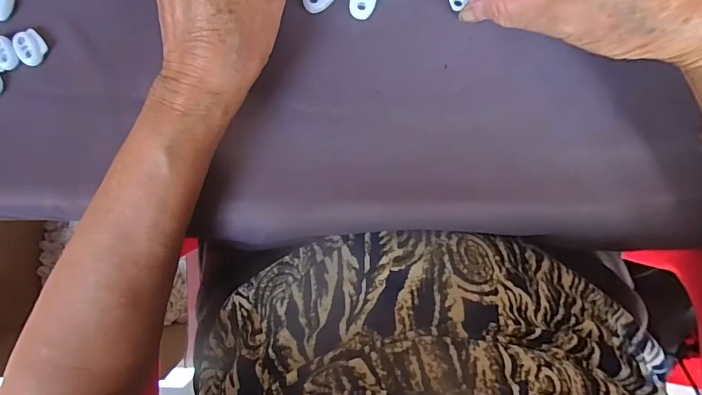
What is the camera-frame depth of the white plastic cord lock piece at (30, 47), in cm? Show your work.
Opposite edges: (19, 32), (38, 65)
Physical size across the line of sight ≈ 2.5 cm
Apparent size = √((38 − 19)² + (65 − 32)²) = 38 px
Focal length ≈ 430 px
Depth = focal length × physical size ÷ apparent size = 430 × 2.5 ÷ 38 = 28.3 cm
